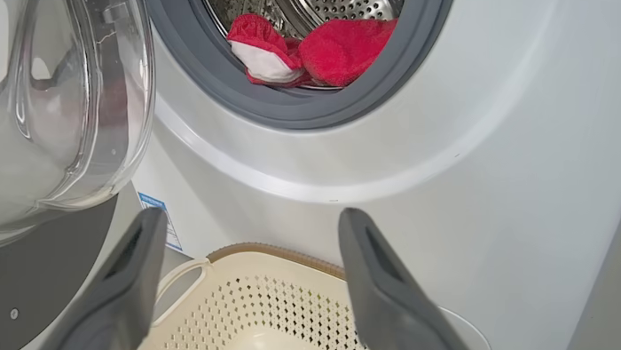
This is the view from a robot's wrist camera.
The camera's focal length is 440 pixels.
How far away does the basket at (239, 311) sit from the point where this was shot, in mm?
592

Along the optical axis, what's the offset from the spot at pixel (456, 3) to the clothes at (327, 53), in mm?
152

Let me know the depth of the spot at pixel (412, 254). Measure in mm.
448

